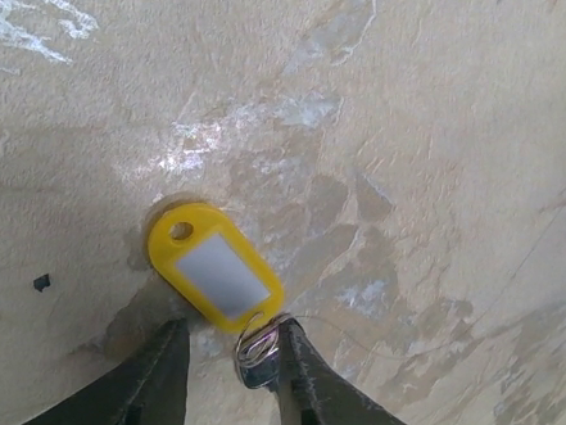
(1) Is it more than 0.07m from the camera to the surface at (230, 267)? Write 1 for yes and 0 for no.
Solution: 1
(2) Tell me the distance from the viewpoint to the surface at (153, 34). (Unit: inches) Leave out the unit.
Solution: 4.6
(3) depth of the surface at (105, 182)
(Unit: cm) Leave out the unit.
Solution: 12.2
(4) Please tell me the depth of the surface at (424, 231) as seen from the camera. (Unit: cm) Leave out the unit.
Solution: 19.4
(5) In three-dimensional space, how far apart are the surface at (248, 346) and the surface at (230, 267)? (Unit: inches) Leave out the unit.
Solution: 1.3
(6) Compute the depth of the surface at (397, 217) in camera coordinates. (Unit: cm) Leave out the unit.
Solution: 18.3
